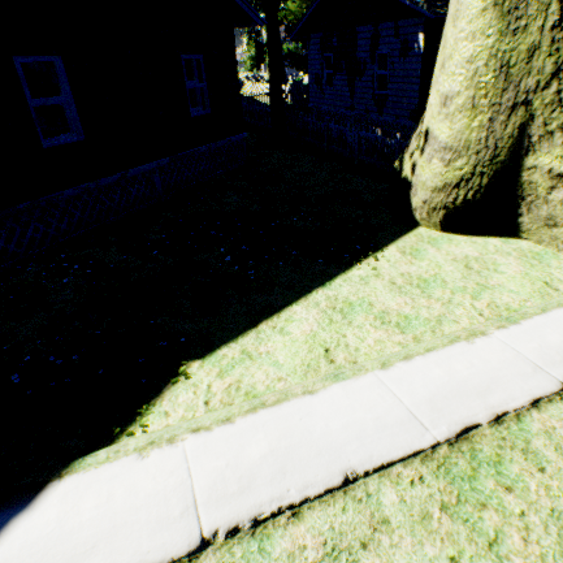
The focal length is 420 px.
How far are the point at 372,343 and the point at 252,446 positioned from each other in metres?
2.22

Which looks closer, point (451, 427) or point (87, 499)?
point (87, 499)

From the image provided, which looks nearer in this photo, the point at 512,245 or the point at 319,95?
the point at 512,245

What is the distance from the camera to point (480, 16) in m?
7.31

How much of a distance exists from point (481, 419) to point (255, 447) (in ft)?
7.50

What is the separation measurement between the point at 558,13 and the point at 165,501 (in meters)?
8.99

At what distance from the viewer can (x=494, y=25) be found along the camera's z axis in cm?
722

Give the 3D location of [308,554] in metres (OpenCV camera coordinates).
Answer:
(0.21, 2.06, 3.02)

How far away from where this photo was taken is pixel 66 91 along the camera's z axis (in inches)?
362

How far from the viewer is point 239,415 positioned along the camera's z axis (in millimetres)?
4364

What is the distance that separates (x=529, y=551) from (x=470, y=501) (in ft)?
1.70

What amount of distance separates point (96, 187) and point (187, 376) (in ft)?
22.5

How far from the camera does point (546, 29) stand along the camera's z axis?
6.86 meters

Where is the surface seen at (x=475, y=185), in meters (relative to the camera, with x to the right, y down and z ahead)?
(3.86, -1.88, 8.02)

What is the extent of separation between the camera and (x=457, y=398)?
429cm

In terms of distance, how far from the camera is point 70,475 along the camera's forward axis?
12.8 feet

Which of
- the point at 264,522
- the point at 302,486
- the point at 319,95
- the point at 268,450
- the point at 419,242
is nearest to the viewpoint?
the point at 264,522

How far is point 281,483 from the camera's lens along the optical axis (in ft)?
11.8

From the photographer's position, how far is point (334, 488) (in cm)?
350

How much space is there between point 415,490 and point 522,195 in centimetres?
662

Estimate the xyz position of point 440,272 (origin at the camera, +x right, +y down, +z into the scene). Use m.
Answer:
(2.81, -0.14, 7.11)

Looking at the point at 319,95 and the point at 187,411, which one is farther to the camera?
the point at 319,95

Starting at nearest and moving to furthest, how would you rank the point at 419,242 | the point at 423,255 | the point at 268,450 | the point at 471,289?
the point at 268,450 → the point at 471,289 → the point at 423,255 → the point at 419,242
